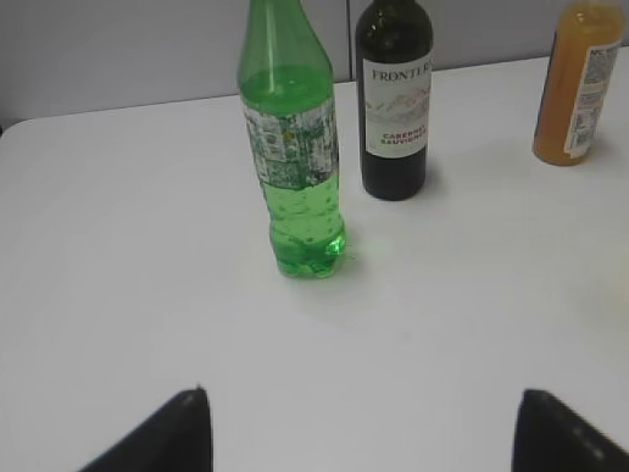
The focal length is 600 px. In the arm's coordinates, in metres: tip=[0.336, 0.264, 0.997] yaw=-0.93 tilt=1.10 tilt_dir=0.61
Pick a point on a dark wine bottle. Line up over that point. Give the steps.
Dark wine bottle: at (393, 37)
Spot straight below the gripper: below the image
Offset right in the image ≈ 0.032 m
Offset up in the image ≈ 0.368 m
Image right, in the arm's axes = (cos(yaw), sin(yaw)) = (cos(-0.93), sin(-0.93)) = (0.598, -0.802)
Image up, in the arm's axes = (-sin(yaw), cos(yaw)) = (0.802, 0.598)
Move = offset right * image right + offset up * image up = 0.032 * (0.598, -0.802) + 0.368 * (0.802, 0.598) = (0.314, 0.194) m
New position = tip + move = (0.336, 0.264) + (0.314, 0.194) = (0.650, 0.458) m
Length of the move = sqrt(0.314^2 + 0.194^2) = 0.369 m
Already lined up (within 0.02 m)? 0.369 >= 0.02, so no
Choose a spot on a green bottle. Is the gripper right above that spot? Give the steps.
Green bottle: at (285, 73)
Spot straight below the gripper: below the image
Offset right in the image ≈ -0.039 m
Offset up in the image ≈ 0.281 m
Image right, in the arm's axes = (cos(yaw), sin(yaw)) = (cos(-0.93), sin(-0.93)) = (0.598, -0.802)
Image up, in the arm's axes = (-sin(yaw), cos(yaw)) = (0.802, 0.598)
Move = offset right * image right + offset up * image up = -0.039 * (0.598, -0.802) + 0.281 * (0.802, 0.598) = (0.202, 0.199) m
New position = tip + move = (0.336, 0.264) + (0.202, 0.199) = (0.538, 0.463) m
Length of the move = sqrt(0.202^2 + 0.199^2) = 0.284 m
Lined up (within 0.02 m)? 0.284 >= 0.02, so no
